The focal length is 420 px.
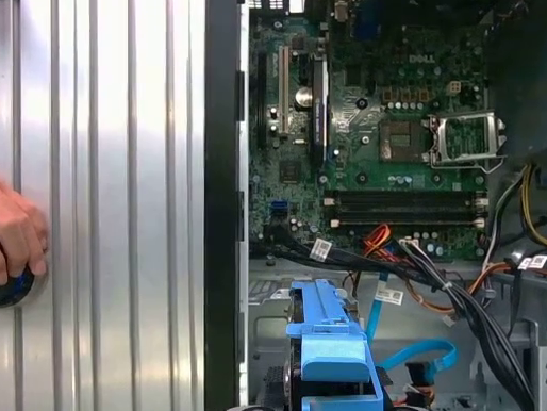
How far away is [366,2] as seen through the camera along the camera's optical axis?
0.400 metres

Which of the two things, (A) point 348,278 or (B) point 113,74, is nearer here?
(A) point 348,278

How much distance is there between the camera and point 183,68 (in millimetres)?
451

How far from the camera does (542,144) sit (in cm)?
33.2

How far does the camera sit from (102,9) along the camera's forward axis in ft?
1.498

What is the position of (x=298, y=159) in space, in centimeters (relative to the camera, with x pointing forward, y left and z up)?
(42.2, -2.5, 4.6)

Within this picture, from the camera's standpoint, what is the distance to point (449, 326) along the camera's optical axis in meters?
0.420

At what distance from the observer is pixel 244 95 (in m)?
0.273

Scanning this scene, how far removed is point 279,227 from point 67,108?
0.260 m

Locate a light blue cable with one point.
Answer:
[447,359]

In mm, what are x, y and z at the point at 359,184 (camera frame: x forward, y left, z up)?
(418, -85, 20)

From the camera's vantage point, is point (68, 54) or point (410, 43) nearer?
point (410, 43)

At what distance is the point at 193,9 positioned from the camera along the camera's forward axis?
457mm

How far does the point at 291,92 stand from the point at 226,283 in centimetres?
23.1

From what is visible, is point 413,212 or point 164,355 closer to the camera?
point 413,212

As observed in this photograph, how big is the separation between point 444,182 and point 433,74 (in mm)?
110

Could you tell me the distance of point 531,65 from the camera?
13.86 inches

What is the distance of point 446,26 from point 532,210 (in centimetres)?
20.8
